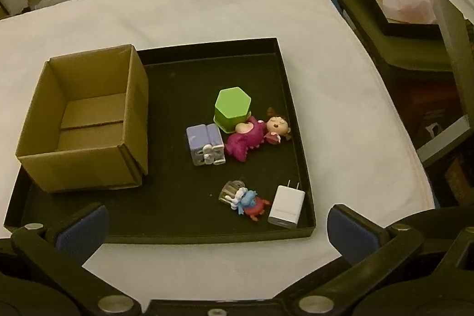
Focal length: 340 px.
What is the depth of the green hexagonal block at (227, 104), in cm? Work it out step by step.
Real span ≈ 5.1 cm
Edges: (218, 95), (244, 121)
Span in pixels = sqrt((244 - 218)^2 + (121 - 95)^2) = 37 px
Distance = focal length * real span / span in pixels = 340 * 5.1 / 37 = 46.9 cm
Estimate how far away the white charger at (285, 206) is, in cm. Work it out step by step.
Real span ≈ 3.5 cm
Edges: (272, 203), (301, 211)
Span in pixels = sqrt((301 - 272)^2 + (211 - 203)^2) = 30 px
Distance = focal length * real span / span in pixels = 340 * 3.5 / 30 = 39.7 cm
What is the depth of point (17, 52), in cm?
73.2
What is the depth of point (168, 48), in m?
0.586
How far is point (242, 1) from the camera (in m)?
0.749
